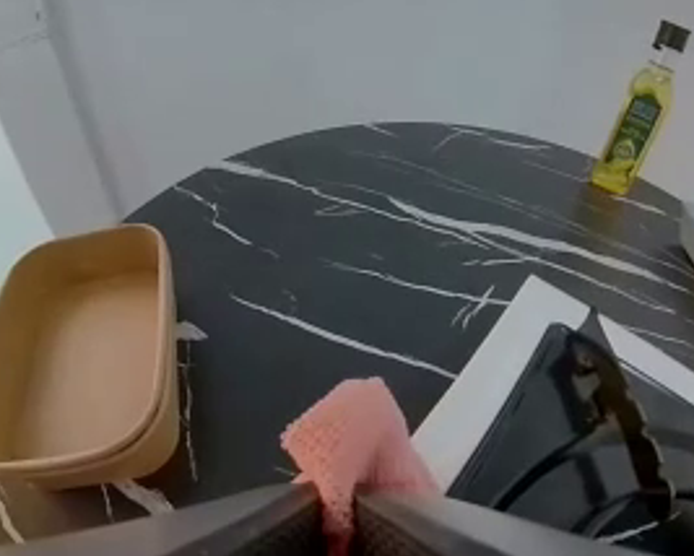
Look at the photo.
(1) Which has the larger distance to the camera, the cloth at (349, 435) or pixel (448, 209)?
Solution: The more distant is pixel (448, 209).
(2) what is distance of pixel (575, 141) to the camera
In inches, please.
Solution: Close to 32.0 inches.
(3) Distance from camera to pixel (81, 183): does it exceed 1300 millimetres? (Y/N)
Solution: N.
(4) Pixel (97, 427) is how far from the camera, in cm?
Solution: 19.9 centimetres.
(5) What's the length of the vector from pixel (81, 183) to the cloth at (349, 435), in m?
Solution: 0.647 metres or so.
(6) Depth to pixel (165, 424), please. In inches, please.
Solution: Approximately 7.0 inches.
